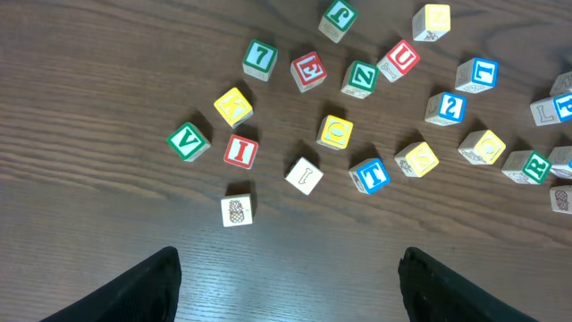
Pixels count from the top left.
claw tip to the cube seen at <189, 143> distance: 236 mm
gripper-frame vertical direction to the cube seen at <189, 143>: down
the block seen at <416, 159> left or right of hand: right
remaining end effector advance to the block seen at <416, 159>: 221 mm
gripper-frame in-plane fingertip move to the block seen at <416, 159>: right: 143 mm, then down: 68 mm
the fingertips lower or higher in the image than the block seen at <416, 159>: lower
